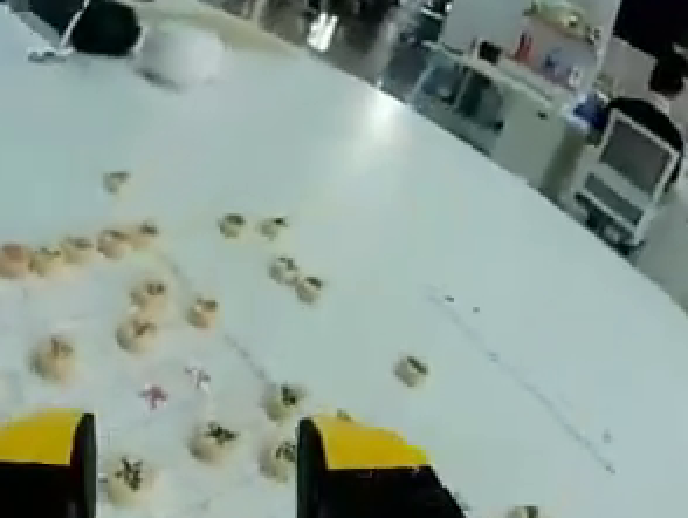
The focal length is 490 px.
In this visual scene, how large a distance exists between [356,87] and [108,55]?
57.3cm

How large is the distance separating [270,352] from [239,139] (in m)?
0.37

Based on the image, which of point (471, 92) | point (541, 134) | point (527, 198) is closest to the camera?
point (527, 198)

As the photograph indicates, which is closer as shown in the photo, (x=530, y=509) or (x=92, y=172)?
(x=530, y=509)

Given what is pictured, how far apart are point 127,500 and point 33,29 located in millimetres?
812

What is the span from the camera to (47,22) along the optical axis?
0.64 metres

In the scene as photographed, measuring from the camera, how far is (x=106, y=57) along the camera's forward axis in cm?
71.9

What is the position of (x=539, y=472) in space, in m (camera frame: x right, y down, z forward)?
(0.171, 0.175, 0.360)

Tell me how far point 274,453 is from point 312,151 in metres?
0.49

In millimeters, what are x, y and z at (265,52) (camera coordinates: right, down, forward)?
(-173, -492, 1104)

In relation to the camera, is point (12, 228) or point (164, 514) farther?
point (12, 228)

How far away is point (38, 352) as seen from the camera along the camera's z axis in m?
0.26

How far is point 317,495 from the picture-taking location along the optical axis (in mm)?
88

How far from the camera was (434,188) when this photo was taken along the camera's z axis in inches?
29.63

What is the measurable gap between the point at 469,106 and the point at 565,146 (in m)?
1.46

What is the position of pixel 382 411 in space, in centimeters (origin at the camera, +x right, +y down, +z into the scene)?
(3.3, 11.1, 35.2)

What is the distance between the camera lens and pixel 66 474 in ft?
0.24

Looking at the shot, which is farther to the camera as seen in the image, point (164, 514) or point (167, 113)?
point (167, 113)

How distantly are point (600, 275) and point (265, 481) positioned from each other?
2.244 ft

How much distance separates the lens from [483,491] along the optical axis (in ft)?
1.07

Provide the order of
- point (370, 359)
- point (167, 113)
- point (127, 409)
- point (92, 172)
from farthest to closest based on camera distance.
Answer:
point (167, 113)
point (92, 172)
point (370, 359)
point (127, 409)

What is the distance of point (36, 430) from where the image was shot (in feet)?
0.27

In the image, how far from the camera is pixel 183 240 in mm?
414
